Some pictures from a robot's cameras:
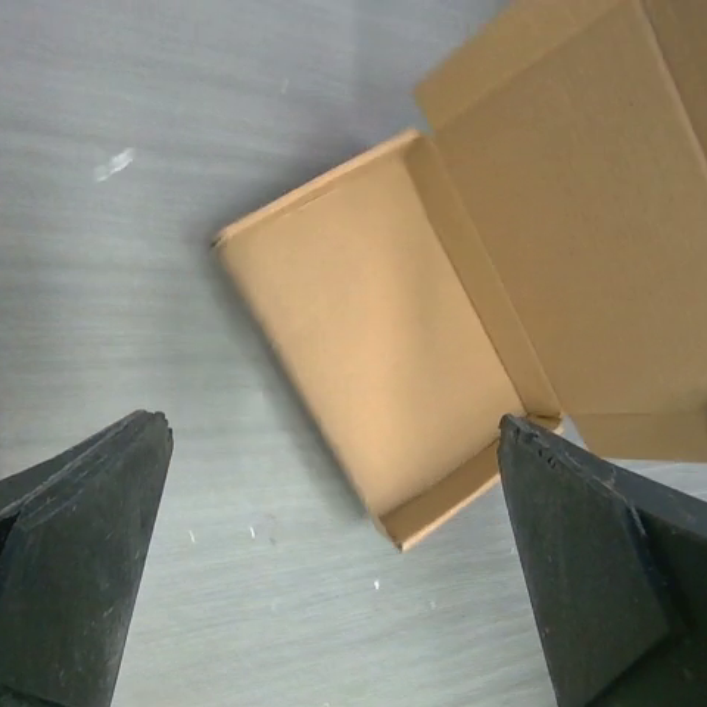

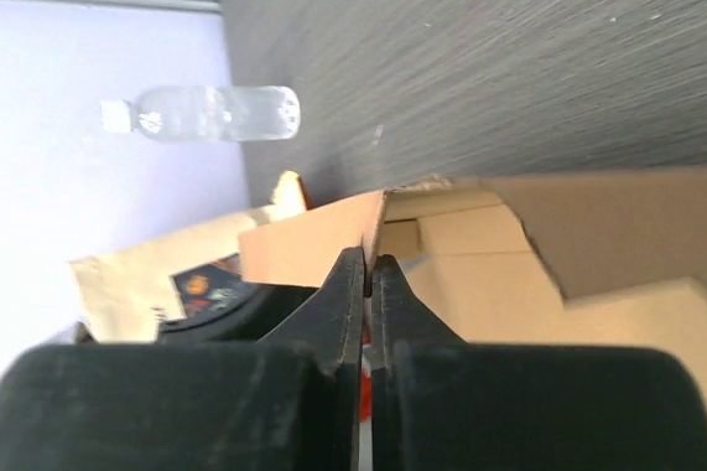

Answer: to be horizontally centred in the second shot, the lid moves right.
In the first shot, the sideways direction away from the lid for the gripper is left.
